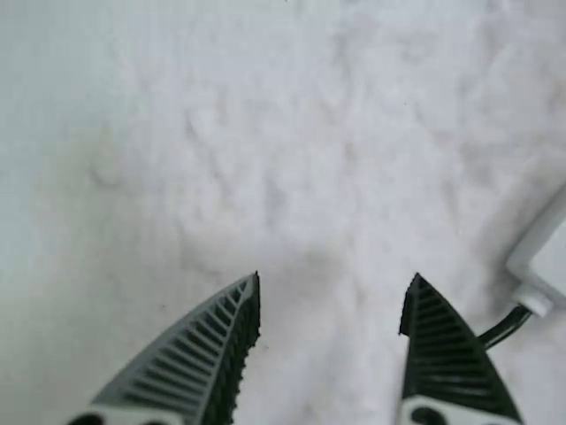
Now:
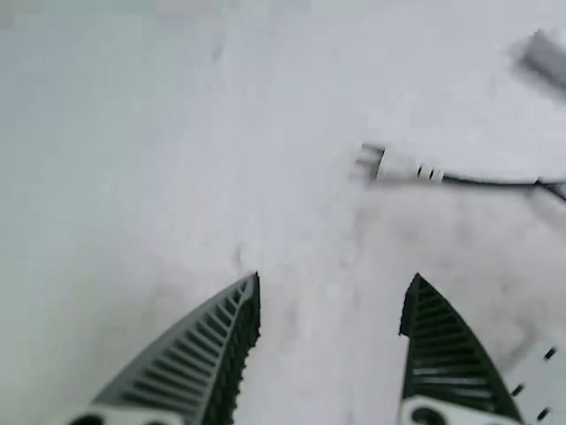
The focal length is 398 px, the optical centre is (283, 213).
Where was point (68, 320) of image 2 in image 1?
[3, 238]
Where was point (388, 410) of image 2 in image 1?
[400, 283]
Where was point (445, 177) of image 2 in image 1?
out of view
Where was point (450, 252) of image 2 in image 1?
[471, 72]
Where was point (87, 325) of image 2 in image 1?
[27, 240]
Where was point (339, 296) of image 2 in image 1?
[326, 157]
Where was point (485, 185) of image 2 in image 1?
out of view
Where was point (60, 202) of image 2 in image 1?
out of view
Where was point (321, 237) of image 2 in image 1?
[294, 81]
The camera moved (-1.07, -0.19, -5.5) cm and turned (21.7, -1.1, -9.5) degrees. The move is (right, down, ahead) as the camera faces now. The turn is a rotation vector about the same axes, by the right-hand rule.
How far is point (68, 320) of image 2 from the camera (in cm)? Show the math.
Same point in image 1: (3, 238)
Lens distortion: small
Corrected for the turn = (3, 238) rotated by (-21.7, 1.1, 9.5) degrees = (-20, 347)
Disparity in x = -20 - 68 = -88 px
Pixels from centre = -20 - 283 = -303 px
Depth = (focal length * move right - pixels from centre * move ahead) / disparity = (398 * (-1.07) - (-303) * (-5.5)) / (-88) = (-425.86 - 1666.5) / (-88) = -2092.36 / (-88) = 23.8 cm
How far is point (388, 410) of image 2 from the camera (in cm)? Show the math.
Same point in image 1: (400, 283)
Lens distortion: small
Corrected for the turn = (400, 283) rotated by (-21.7, 1.1, 9.5) degrees = (399, 483)
Disparity in y = 483 - 410 = 73 px
Pixels from centre = 483 - 213 = 270 px
Depth = (focal length * move down - pixels from centre * move ahead) / disparity = (398 * (-0.19) - 270 * (-5.5)) / 73 = (-75.62 - (-1485)) / 73 = 1409.38 / 73 = 19.3 cm
